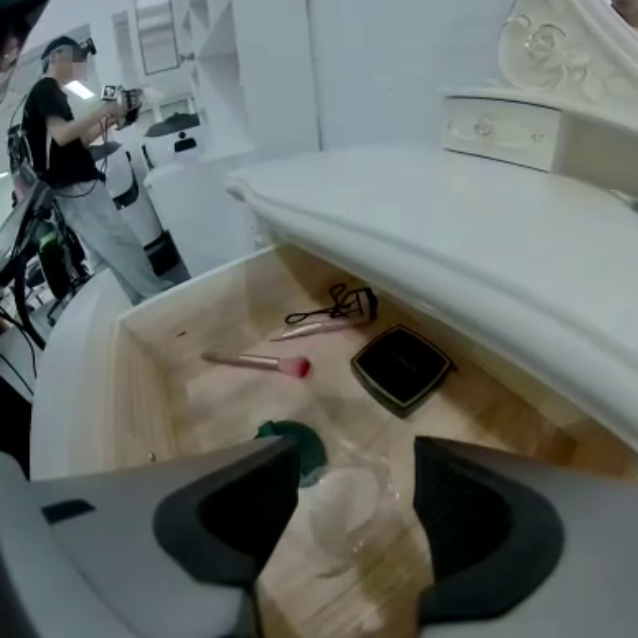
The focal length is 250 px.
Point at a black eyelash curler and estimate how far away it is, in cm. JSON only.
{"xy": [340, 299], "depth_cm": 27.7}
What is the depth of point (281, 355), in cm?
23.1
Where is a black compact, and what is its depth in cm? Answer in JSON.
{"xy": [401, 366], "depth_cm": 19.6}
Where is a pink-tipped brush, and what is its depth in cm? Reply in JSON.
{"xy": [256, 363], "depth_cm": 22.0}
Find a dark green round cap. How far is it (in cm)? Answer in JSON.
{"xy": [312, 449], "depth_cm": 16.4}
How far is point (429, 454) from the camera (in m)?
0.084
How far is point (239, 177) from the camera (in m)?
0.268
